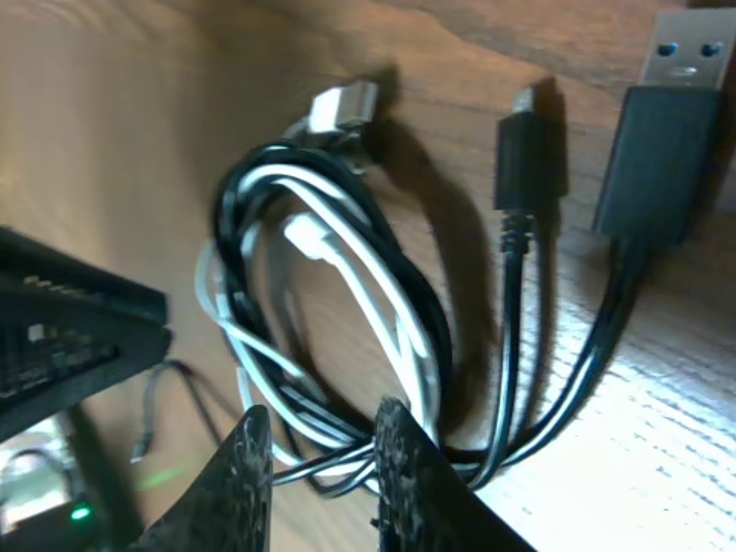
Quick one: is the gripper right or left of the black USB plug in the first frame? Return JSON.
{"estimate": "left"}
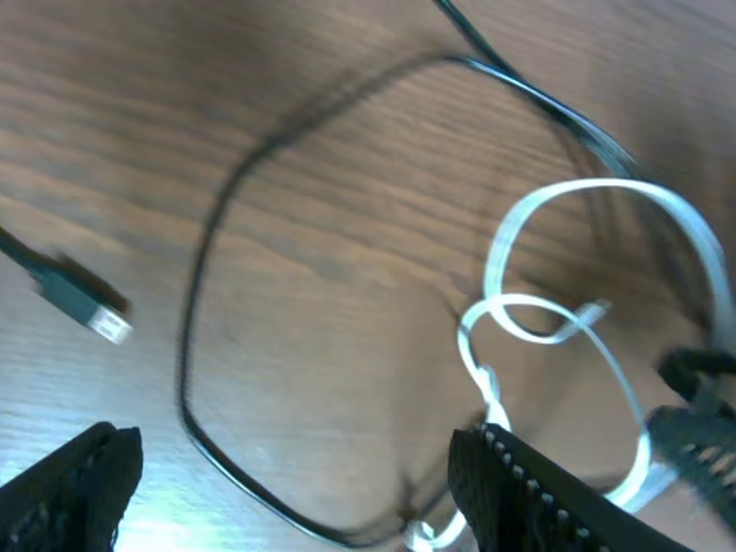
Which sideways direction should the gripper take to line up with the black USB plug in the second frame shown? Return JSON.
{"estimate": "left"}
